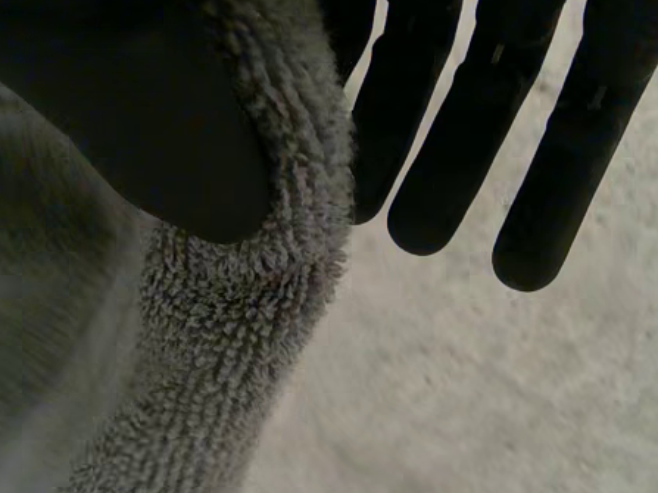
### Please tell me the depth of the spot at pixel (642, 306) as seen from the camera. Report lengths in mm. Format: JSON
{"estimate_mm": 502}

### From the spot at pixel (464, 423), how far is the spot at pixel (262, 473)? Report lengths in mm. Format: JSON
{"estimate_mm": 203}

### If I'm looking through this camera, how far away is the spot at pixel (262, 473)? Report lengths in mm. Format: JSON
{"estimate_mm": 564}

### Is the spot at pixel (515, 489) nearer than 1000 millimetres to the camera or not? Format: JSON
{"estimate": true}

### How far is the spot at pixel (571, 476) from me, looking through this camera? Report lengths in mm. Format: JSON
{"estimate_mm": 515}

